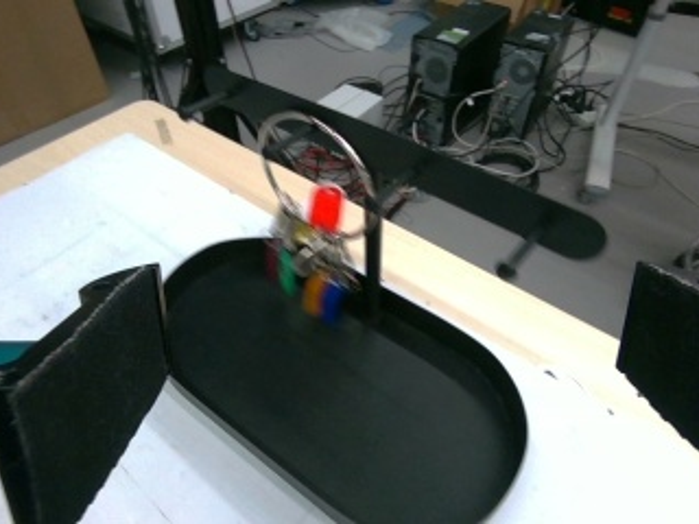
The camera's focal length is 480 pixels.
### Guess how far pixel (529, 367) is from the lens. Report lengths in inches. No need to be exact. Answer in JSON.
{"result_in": 15}

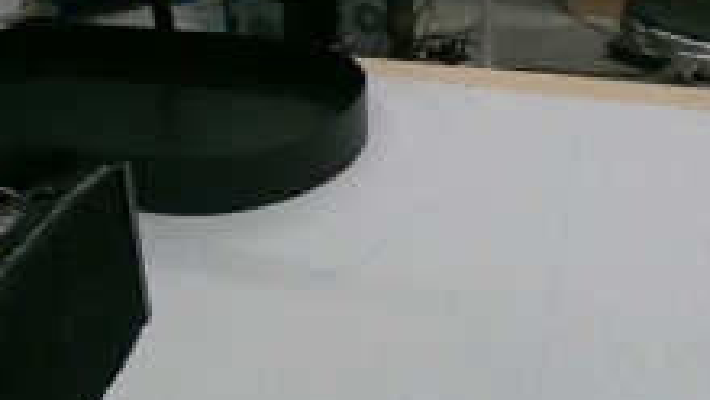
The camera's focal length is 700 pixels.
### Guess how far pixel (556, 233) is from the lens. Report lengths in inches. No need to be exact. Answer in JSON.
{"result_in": 12}

